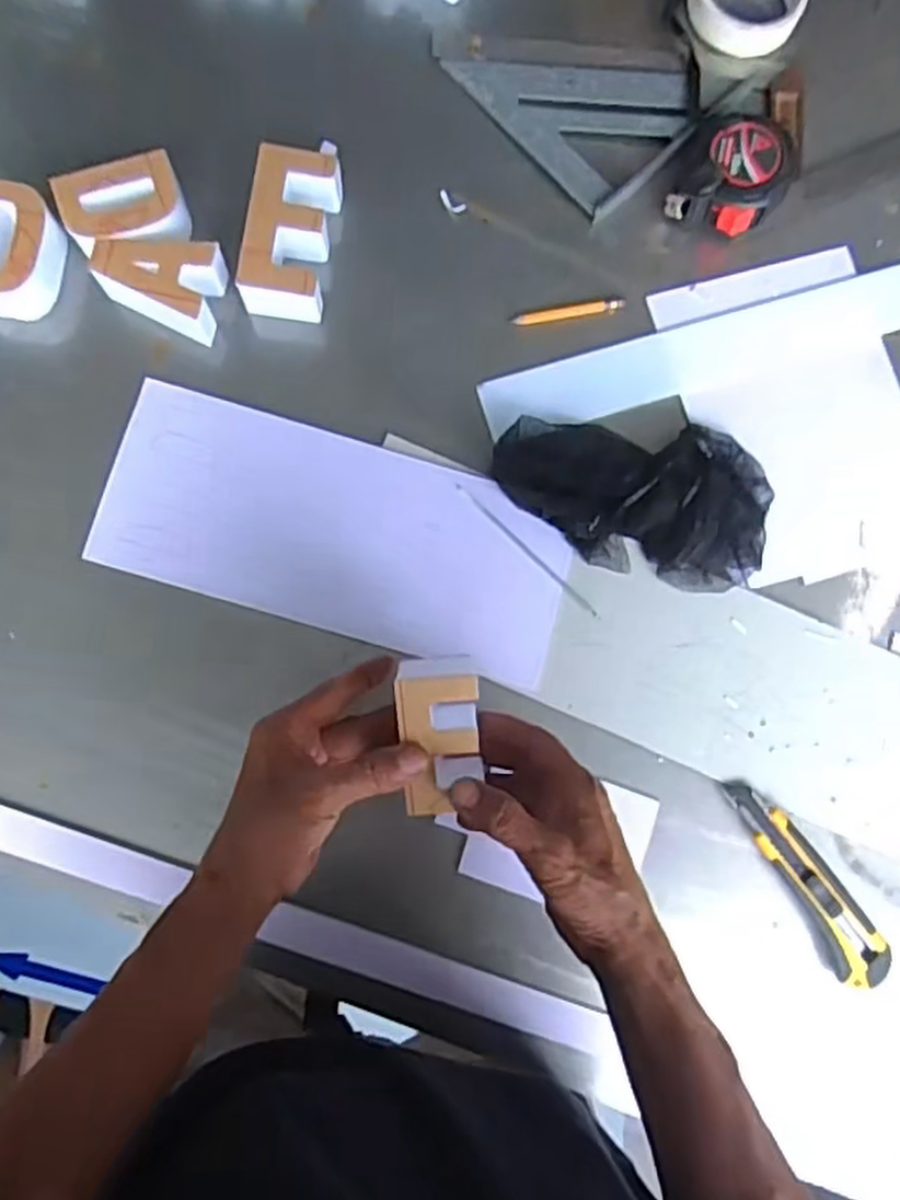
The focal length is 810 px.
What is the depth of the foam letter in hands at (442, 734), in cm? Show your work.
Edge pixels: (435, 659), (442, 818)
Real size across the view ≈ 9.5 cm
Size in pixels = √((442 - 435)² + (818 - 659)²) = 159 px
Depth = focal length · real size / size in pixels = 810 · 9.5 / 159 = 48.4 cm
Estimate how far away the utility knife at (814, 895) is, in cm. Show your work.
Edge pixels: (743, 780), (876, 987)
Real size across the view ≈ 17.7 cm
Size in pixels = √((876 - 743)² + (987 - 780)²) = 246 px
Depth = focal length · real size / size in pixels = 810 · 17.7 / 246 = 58.3 cm
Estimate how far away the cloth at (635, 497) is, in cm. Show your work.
Edge pixels: (490, 467), (767, 517)
Real size across the view ≈ 20.4 cm
Size in pixels = √((767 - 490)² + (517 - 467)²) = 281 px
Depth = focal length · real size / size in pixels = 810 · 20.4 / 281 = 58.8 cm
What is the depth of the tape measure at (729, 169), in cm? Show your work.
Edge pixels: (768, 117), (717, 235)
Real size across the view ≈ 9.9 cm
Size in pixels = √((768 - 717)² + (235 - 117)²) = 129 px
Depth = focal length · real size / size in pixels = 810 · 9.9 / 129 = 62.2 cm
